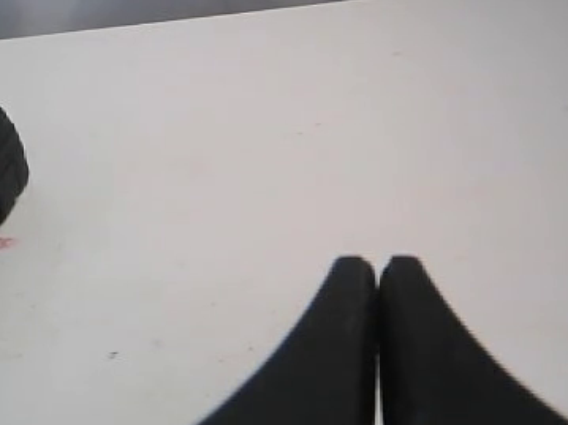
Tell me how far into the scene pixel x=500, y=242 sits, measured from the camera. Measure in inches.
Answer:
Estimated at 15.9 in.
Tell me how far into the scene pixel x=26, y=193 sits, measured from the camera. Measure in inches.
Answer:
Estimated at 20.2 in.
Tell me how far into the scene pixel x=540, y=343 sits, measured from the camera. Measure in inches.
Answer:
Estimated at 13.7 in.
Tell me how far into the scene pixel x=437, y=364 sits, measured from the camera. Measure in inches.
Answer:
Estimated at 3.3 in.
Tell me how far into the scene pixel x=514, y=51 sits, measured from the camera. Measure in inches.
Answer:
Estimated at 22.2 in.
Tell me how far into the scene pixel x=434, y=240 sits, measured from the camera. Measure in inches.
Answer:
Estimated at 16.3 in.
